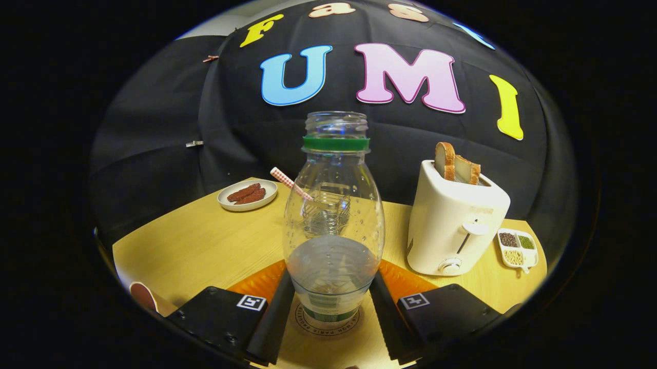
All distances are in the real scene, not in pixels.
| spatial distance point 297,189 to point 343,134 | 1.5 inches. |
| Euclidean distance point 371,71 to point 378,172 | 14.9 inches. |
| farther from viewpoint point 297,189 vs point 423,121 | Point 423,121. |
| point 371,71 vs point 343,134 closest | Point 343,134. |
